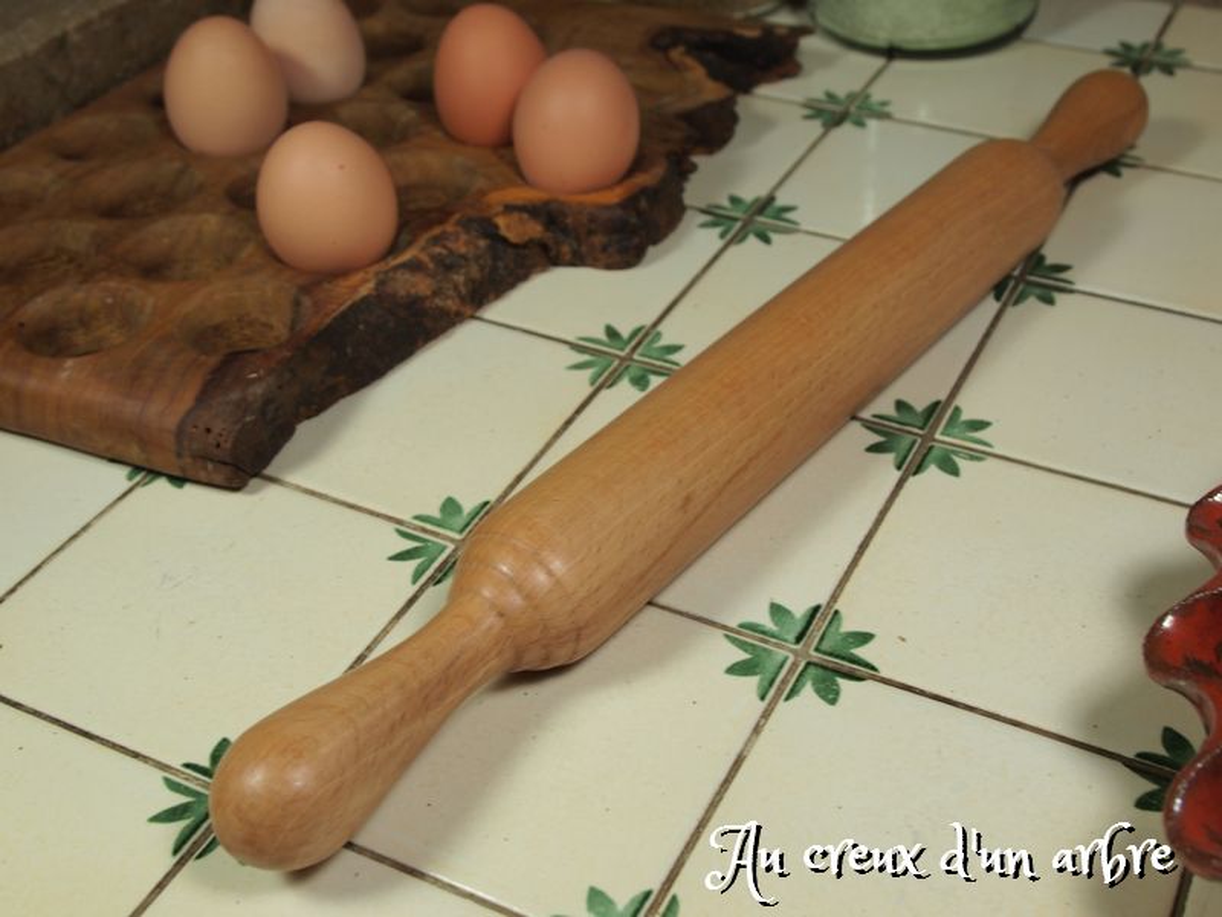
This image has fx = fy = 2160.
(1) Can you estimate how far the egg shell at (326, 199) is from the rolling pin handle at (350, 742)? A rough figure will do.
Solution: 25 cm
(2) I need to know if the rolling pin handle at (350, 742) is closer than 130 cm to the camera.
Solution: yes
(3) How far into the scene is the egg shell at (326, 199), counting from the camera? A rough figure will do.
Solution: 74 cm
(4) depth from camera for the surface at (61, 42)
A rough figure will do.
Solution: 85 cm
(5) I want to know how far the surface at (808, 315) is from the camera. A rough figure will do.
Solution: 68 cm
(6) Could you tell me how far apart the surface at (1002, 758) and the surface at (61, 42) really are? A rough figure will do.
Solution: 48 cm
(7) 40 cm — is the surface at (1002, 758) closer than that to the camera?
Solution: no
